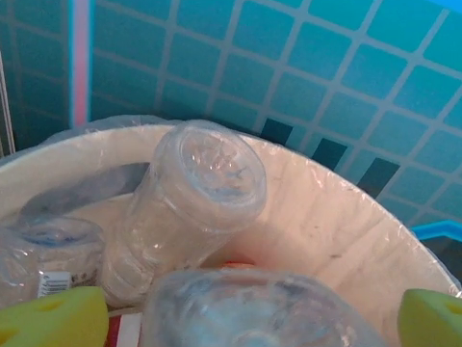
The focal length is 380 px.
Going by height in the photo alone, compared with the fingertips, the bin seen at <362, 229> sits higher.
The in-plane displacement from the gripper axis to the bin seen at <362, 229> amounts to 7 centimetres to the right and 7 centimetres down.
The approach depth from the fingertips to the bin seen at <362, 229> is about 13 centimetres.
